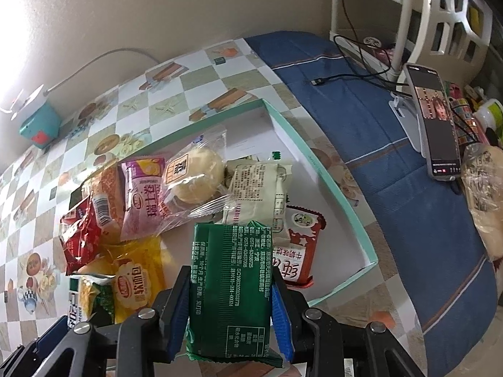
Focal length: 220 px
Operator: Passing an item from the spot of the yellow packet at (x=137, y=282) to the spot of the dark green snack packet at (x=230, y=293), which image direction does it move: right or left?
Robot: right
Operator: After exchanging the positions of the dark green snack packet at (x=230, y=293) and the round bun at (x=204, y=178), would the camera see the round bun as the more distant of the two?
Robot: no
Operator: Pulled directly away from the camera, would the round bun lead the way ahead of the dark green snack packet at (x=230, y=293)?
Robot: yes
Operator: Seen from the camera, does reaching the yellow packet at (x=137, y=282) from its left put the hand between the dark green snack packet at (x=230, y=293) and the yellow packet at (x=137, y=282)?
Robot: no
